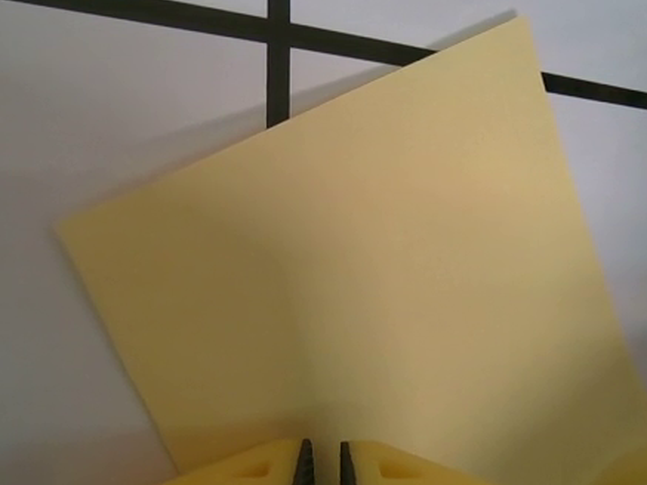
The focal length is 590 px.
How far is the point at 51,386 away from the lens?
0.078 m

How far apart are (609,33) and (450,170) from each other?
0.056 metres

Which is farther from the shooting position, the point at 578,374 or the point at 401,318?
the point at 578,374

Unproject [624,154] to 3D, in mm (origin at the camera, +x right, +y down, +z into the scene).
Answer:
(68, -20, 132)

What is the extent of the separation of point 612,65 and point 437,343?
0.249 feet

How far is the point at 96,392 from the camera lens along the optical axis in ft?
0.264

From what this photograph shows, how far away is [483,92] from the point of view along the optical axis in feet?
0.370

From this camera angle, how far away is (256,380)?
0.296 feet

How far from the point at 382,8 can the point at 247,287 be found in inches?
2.13

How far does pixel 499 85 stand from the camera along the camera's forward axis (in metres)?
0.115

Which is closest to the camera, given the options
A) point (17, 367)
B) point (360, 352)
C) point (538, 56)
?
point (17, 367)

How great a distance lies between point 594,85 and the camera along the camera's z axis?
12.8 cm

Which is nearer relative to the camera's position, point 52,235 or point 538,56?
point 52,235

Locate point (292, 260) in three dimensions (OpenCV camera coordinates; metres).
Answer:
(-0.005, 0.003, 0.094)

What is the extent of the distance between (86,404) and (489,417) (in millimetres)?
74

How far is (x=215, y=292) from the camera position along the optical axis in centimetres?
8.8

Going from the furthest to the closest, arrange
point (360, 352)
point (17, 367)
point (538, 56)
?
point (538, 56) → point (360, 352) → point (17, 367)

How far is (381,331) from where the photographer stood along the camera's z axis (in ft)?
0.332

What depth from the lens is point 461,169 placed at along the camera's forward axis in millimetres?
110

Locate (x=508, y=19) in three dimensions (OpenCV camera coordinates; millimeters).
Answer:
(37, -44, 116)

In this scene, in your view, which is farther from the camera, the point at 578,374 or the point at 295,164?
the point at 578,374

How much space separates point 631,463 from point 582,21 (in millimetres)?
99
